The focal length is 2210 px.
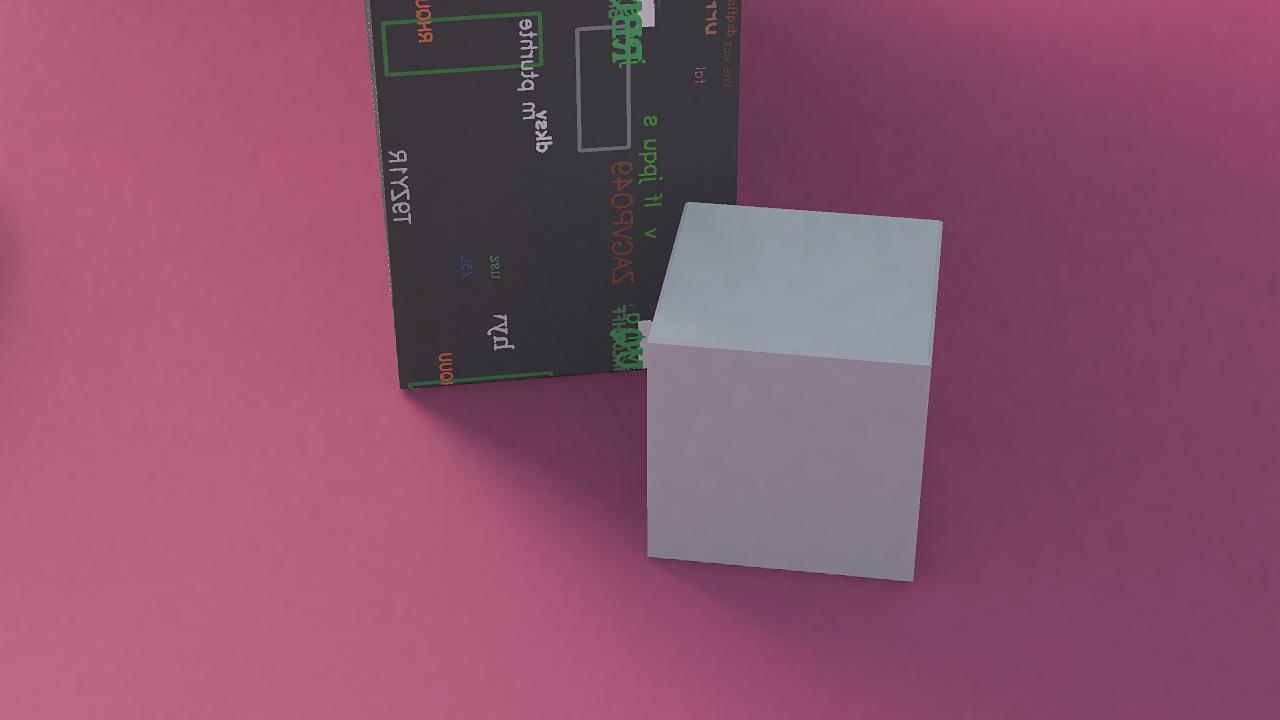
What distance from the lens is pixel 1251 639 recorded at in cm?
28.9

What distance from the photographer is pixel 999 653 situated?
0.942 feet

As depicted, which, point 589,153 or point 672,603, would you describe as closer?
point 672,603

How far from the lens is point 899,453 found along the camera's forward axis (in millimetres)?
287

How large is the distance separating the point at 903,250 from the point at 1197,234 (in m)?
0.095

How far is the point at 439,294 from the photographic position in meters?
0.328

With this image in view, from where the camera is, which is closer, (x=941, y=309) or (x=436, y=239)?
(x=436, y=239)

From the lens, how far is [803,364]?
282 millimetres

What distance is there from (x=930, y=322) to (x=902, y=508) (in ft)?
0.083

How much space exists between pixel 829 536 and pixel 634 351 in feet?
0.183

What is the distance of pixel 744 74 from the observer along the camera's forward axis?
1.398ft

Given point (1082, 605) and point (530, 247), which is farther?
point (530, 247)

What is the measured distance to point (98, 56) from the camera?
0.433m

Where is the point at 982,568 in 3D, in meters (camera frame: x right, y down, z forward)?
(0.047, 0.028, 0.302)

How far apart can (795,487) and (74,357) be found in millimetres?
122

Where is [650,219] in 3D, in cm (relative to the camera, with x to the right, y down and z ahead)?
(0.2, -2.1, 32.6)

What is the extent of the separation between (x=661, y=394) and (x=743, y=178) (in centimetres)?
11.2

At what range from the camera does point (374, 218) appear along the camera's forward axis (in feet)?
1.249

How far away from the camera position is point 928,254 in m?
0.300

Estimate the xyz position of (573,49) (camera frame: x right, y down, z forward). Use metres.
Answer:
(-0.009, -0.043, 0.309)

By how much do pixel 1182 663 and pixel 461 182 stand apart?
12.0 centimetres

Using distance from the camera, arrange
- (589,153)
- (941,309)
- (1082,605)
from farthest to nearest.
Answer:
(941,309)
(589,153)
(1082,605)

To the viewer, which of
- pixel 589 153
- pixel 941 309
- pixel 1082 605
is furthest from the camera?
pixel 941 309
